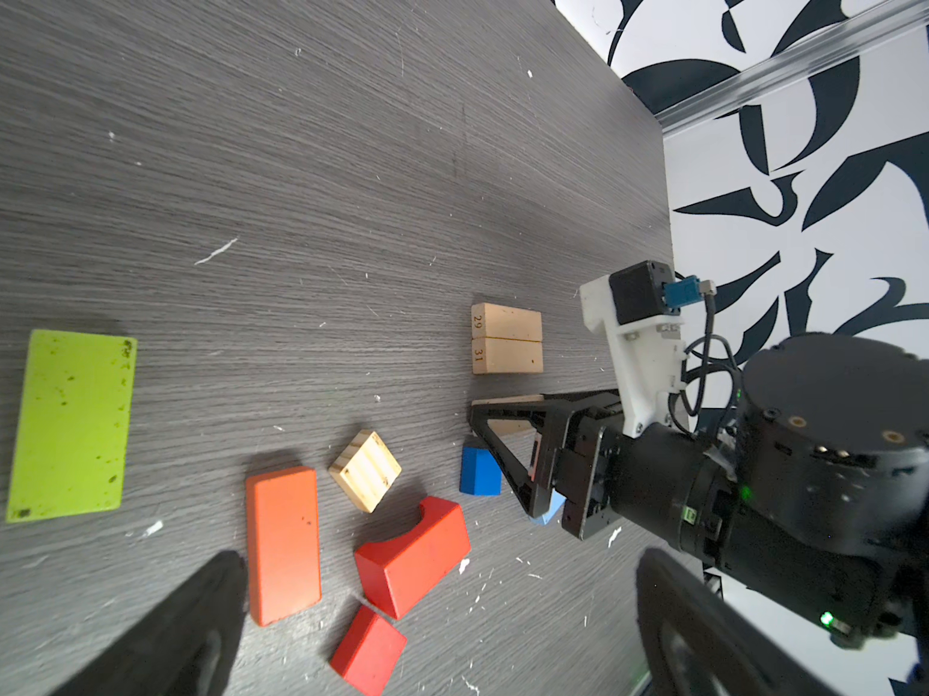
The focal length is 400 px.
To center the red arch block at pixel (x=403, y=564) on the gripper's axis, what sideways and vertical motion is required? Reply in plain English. Aligning the claw with the red arch block at pixel (x=403, y=564) in the end effector's frame takes 0.015 m left and 0.106 m down.
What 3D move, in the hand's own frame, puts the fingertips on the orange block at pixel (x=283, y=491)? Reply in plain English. Using the gripper's own axes, the move from the fingertips to the orange block at pixel (x=283, y=491) is 0.070 m left, 0.055 m down and 0.079 m forward.
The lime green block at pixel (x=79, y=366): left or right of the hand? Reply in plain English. With the gripper as reference, the lime green block at pixel (x=79, y=366) sits to the left.
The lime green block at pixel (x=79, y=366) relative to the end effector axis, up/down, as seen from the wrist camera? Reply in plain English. On the wrist cam picture, the lime green block at pixel (x=79, y=366) is away from where the fingers aim, vertically, by 0.016 m up.
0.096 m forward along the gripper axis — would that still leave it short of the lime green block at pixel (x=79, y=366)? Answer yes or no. No.
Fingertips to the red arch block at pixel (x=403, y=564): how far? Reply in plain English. The gap from the gripper tips to the red arch block at pixel (x=403, y=564) is around 0.134 m.
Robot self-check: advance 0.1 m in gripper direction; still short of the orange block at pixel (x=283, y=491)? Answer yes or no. No.
